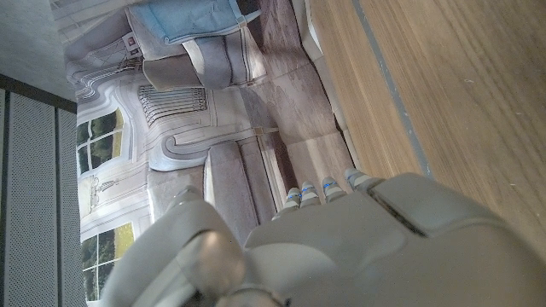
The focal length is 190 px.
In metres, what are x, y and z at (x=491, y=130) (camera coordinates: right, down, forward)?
(0.172, -0.024, 0.150)

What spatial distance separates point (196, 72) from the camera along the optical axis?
0.64 meters

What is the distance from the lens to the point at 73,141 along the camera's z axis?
3.832 ft

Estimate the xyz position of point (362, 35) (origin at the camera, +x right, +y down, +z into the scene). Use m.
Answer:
(0.146, -0.194, 0.313)

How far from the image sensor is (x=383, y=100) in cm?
30.1

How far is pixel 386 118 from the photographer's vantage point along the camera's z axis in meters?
0.31

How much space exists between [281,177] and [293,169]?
3.8 centimetres

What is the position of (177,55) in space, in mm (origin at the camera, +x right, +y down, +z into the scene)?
(-338, -344, 660)

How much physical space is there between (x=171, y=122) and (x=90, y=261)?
0.42 metres

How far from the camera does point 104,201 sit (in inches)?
21.22

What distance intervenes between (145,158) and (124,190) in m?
0.10

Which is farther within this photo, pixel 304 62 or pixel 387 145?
pixel 304 62

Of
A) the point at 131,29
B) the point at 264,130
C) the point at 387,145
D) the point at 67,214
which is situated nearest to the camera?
the point at 387,145

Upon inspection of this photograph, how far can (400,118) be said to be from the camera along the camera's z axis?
269 mm

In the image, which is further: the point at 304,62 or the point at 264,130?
the point at 304,62

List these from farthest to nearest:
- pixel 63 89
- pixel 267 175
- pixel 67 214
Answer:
pixel 63 89 → pixel 67 214 → pixel 267 175

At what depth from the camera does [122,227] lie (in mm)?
506

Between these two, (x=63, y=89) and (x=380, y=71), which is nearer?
(x=380, y=71)

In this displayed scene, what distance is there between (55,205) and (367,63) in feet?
5.26

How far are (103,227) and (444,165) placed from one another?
0.75m

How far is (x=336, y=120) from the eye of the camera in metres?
0.54

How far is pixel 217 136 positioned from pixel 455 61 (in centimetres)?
45.6

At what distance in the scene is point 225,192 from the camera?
1.517 ft
